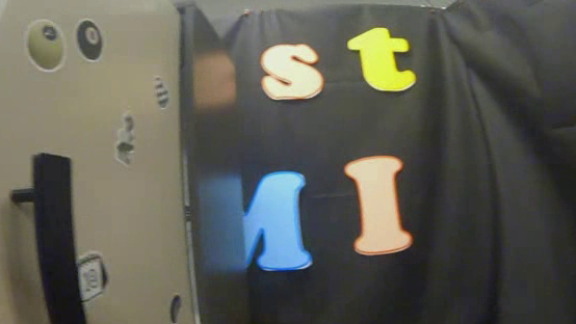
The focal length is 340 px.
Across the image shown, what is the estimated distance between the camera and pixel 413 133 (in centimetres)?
86.2

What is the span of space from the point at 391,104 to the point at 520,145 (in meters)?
0.372

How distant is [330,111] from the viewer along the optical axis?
34.83 inches

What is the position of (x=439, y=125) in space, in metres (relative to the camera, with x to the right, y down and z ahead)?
(0.422, -0.129, 0.860)

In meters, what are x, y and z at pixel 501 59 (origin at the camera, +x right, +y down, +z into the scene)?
(0.558, -0.325, 0.701)

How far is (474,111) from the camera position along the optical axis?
812 mm

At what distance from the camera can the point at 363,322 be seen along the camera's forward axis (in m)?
0.762

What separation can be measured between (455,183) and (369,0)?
0.721 m

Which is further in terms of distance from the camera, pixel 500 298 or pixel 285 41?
pixel 285 41

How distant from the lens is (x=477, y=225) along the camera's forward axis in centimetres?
74.4

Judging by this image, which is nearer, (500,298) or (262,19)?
(500,298)

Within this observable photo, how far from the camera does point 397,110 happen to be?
0.880 metres

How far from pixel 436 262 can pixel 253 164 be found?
55.8 cm

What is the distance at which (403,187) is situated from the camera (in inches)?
32.71

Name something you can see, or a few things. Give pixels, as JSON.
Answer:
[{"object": "black bar handle", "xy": [55, 278]}]

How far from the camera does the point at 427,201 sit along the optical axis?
0.817 meters

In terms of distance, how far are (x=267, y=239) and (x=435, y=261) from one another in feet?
1.455
